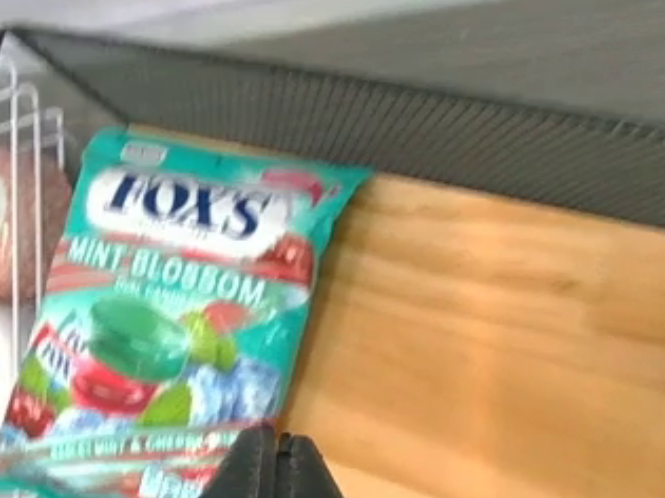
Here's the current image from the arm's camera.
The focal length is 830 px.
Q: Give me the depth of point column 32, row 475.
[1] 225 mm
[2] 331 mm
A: 2
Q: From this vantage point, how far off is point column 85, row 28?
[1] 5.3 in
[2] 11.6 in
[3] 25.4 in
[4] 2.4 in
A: 3
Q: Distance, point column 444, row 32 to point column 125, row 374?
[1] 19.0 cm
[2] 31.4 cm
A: 2
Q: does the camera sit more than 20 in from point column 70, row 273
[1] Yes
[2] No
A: 2
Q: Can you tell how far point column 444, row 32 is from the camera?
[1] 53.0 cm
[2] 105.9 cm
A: 1
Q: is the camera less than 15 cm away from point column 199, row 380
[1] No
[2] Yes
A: 1
